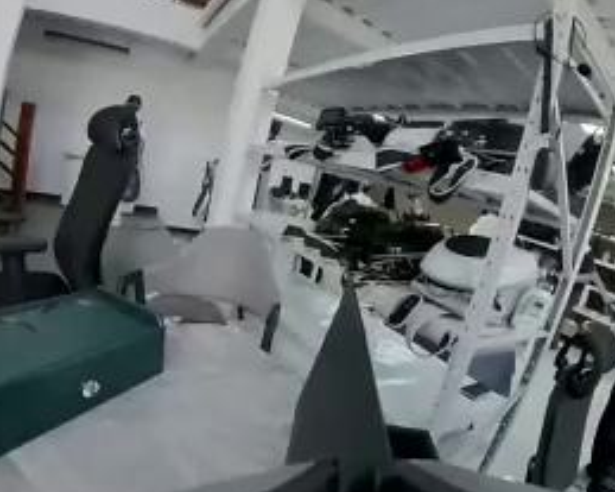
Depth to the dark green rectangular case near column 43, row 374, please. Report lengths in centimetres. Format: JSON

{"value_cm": 29.7}

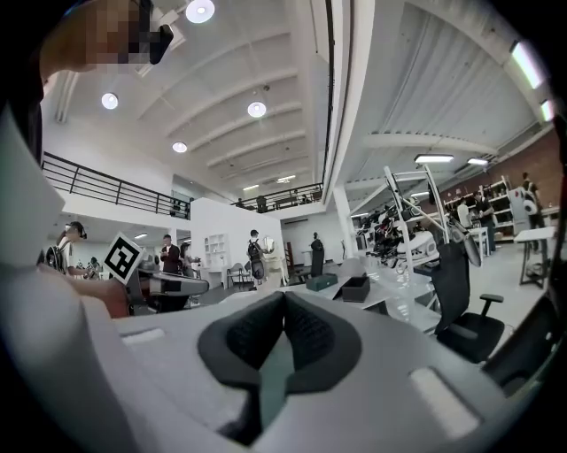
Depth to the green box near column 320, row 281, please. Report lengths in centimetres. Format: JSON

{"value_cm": 100.8}

